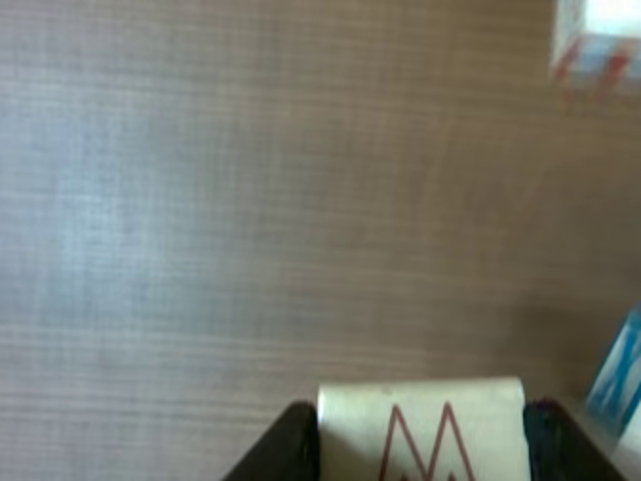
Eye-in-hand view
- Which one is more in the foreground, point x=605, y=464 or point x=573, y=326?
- Point x=605, y=464
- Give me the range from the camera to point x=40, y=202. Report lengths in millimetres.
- 177mm
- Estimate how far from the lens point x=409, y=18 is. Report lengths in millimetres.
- 167mm
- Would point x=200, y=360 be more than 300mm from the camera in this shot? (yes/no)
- No
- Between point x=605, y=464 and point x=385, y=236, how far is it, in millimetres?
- 103mm
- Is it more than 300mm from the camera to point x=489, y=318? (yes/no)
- No
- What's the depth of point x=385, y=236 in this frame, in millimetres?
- 165mm
